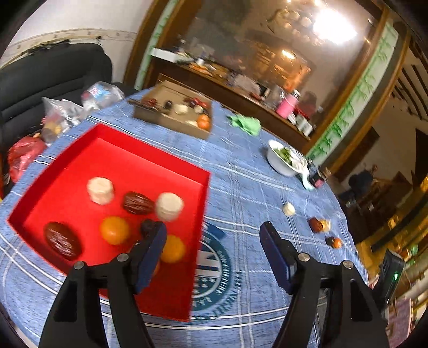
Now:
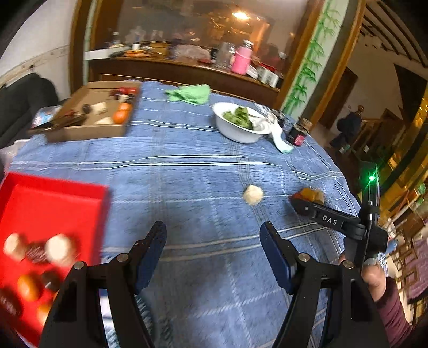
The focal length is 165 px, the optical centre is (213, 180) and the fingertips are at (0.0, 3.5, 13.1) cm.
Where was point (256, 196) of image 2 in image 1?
[291, 211]
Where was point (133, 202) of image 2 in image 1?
[219, 191]
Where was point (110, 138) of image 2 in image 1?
[195, 138]
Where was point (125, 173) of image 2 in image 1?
[211, 169]
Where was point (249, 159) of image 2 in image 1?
[287, 186]
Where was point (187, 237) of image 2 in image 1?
[254, 222]
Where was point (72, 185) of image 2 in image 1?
[180, 162]
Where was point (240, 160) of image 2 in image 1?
[283, 185]
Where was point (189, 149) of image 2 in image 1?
[252, 168]
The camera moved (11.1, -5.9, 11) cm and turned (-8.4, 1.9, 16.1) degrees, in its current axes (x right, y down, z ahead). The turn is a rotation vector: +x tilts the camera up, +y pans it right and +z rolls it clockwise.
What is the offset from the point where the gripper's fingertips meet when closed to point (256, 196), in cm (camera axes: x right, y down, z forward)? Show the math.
Same point in image 1: (291, 211)
Lens distortion: small
Corrected for the turn = (291, 211) rotated by (8.4, -1.9, -16.1) degrees = (286, 165)
Shift in y = 165 - 196 = -31 px
Pixels from centre = 165 - 180 = -15 px
Depth = (focal length * move down - pixels from centre * move ahead) / shift = (165 * (-5.9) - (-15) * 11) / (-31) = (-973.5 - (-165)) / (-31) = -808.5 / (-31) = 26.1 cm
Right of the camera ~ 7.0 cm
Down from the camera ~ 2.7 cm
From the fingertips = (right, down, depth) - fingertips = (7.0, 2.7, 26.1) - (0.0, 3.5, 13.1) = (7.0, -0.8, 13.0) cm
If I closed now, would that point be between the fingertips? no
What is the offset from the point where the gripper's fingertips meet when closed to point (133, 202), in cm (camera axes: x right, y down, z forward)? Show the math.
Same point in image 1: (219, 191)
Lens distortion: too large to triangulate
Depth by eye ~ 20.7 cm
Right of the camera ~ -11.0 cm
Down from the camera ~ 3.1 cm
From the fingertips = (right, down, depth) - fingertips = (-11.0, 3.1, 20.7) - (0.0, 3.5, 13.1) = (-11.0, -0.4, 7.6) cm
If I closed now, would that point be between the fingertips? no
